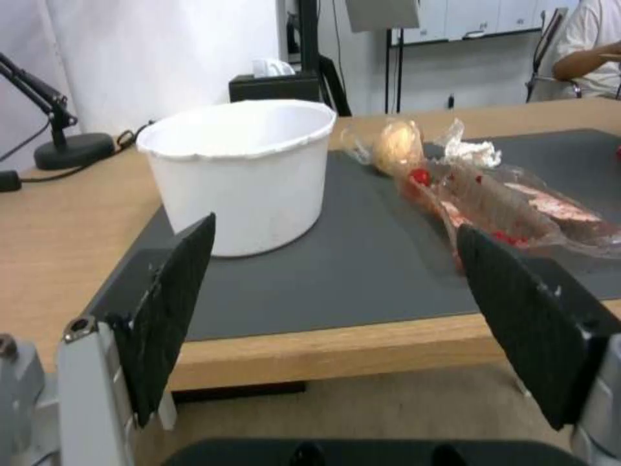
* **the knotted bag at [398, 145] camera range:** 47.9 centimetres
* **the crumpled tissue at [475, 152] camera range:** 49.6 centimetres
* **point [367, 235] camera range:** 37.9 centimetres
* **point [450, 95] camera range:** 305.8 centimetres
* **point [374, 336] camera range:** 26.2 centimetres
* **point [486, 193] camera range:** 35.7 centimetres
